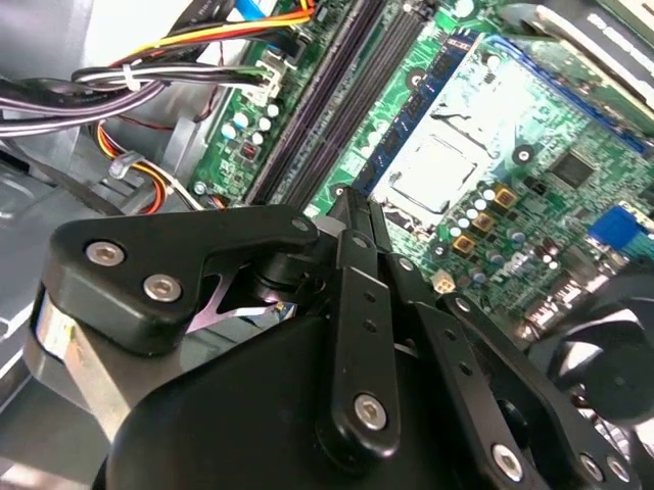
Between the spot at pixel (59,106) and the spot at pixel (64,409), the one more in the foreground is the spot at pixel (59,106).
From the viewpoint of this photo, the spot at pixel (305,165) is 232 millimeters away.
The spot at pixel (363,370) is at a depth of 72 millimeters.
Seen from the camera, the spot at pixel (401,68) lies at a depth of 208 millimeters.
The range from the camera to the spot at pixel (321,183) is 237 millimeters.
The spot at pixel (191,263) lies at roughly 83 millimeters from the camera.
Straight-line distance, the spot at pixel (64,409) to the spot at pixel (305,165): 185 millimeters.
